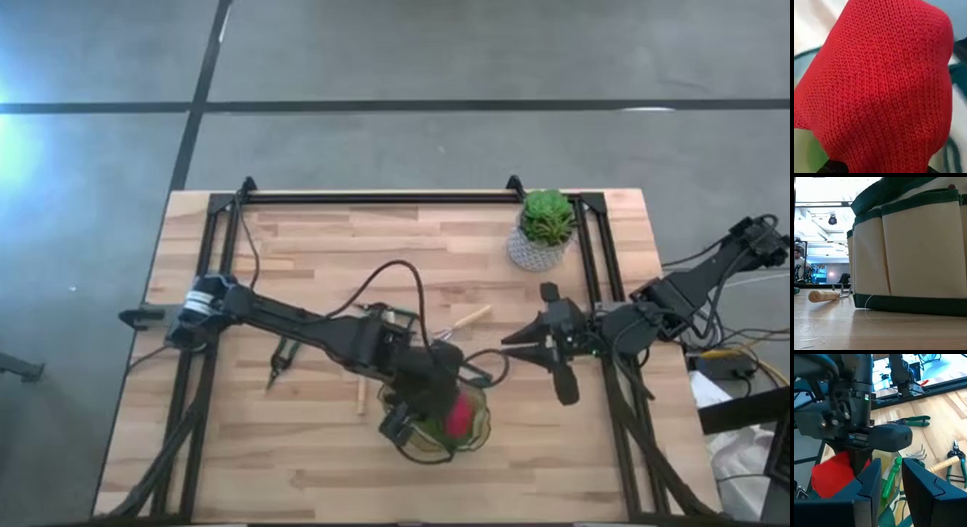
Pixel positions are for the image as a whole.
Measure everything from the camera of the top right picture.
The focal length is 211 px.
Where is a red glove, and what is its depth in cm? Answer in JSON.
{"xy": [875, 92], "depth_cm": 7.2}
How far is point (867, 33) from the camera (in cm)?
7.4
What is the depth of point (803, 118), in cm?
8.8
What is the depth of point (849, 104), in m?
0.07
